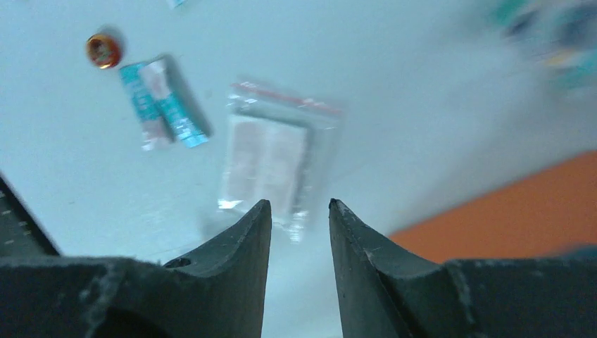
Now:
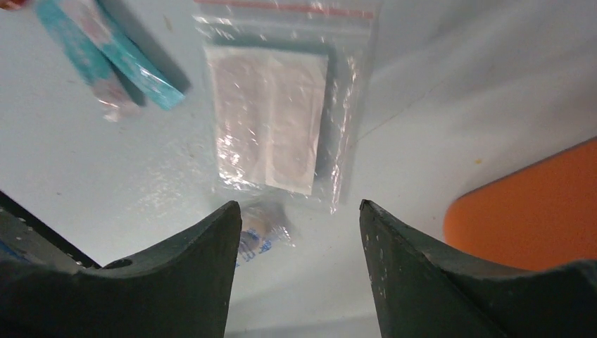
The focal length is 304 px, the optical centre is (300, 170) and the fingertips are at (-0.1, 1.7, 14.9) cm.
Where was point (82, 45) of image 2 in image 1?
[143, 97]
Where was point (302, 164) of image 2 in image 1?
[281, 200]
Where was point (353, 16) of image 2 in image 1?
[329, 111]
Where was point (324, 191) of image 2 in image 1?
[294, 224]
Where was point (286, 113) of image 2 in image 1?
[276, 163]
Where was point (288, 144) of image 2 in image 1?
[274, 184]
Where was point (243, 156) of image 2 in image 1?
[241, 189]
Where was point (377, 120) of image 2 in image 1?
[336, 174]
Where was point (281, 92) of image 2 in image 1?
[275, 149]
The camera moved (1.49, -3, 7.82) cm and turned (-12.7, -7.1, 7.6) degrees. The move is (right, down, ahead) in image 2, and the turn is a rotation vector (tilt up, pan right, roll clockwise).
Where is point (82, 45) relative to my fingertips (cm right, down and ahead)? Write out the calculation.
Match in image 1: (143, 97)
Lens distortion: small
With the camera's turn undone = (143, 97) rotated by (12.7, 7.1, -7.6) degrees = (166, 47)
Parallax in x = 166 - 82 = 84 px
Pixels from centre = 166 - 300 = -134 px
Depth = (focal length · move right - pixels from centre · move ahead) / parallax = (304 · 1.49 - (-134) · 7.82) / 84 = (452.96 - (-1047.88)) / 84 = 1500.84 / 84 = 17.9 cm
Right of the camera ≈ -13.1 cm
Down from the camera ≈ -7.5 cm
Offset = (right, down, depth) - fingertips = (-13.1, -7.5, 17.9) - (-0.1, 1.7, 14.9) = (-13.0, -9.2, 3.0) cm
Between the fingers? no
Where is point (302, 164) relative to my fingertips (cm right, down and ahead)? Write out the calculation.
Match in image 1: (281, 200)
Lens distortion: small
With the camera's turn undone = (281, 200) rotated by (12.7, 7.1, -7.6) degrees = (318, 132)
Parallax in y = 132 - 164 = -32 px
Pixels from centre = 132 - 170 = -38 px
Depth = (focal length · move down - pixels from centre · move ahead) / parallax = (304 · (-3) - (-38) · 7.82) / (-32) = (-912 - (-297.16)) / (-32) = -614.84 / (-32) = 19.2 cm
Right of the camera = (x - centre x) · depth / focal length = (302 - 300) · 19.2 / 304 = 0.1 cm
Down from the camera = (y - centre y) · depth / focal length = (164 - 170) · 19.2 / 304 = -0.4 cm
Offset = (right, down, depth) - fingertips = (0.1, -0.4, 19.2) - (-0.1, 1.7, 14.9) = (0.2, -2.1, 4.3) cm
Between the fingers? no
